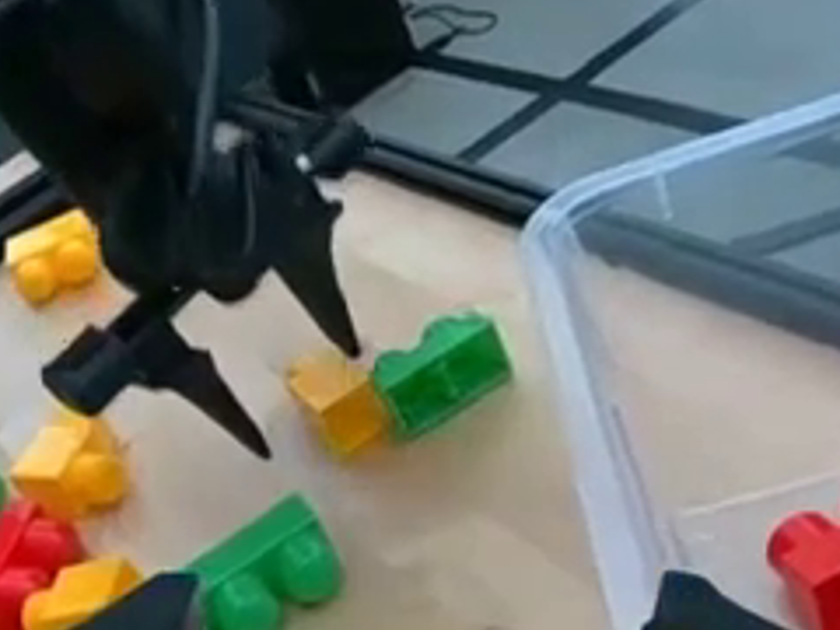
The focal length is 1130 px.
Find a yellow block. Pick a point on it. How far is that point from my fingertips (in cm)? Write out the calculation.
Where the fingertips would meet: at (432, 611), depth ≈ 10.9 cm
Yellow block: at (341, 407), depth ≈ 55.2 cm
Forward = object depth − fingertip depth = 55.2 − 10.9 = 44.3 cm
Right of the fingertips ≈ -0.1 cm
Down from the fingertips ≈ -2.4 cm
Straight-line distance = √(forward² + right² + down²) = √(44.3² + (-0.1)² + (-2.4)²) = 44.4 cm
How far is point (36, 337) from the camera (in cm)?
78.1
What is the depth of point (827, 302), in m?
0.462
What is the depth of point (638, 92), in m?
2.476
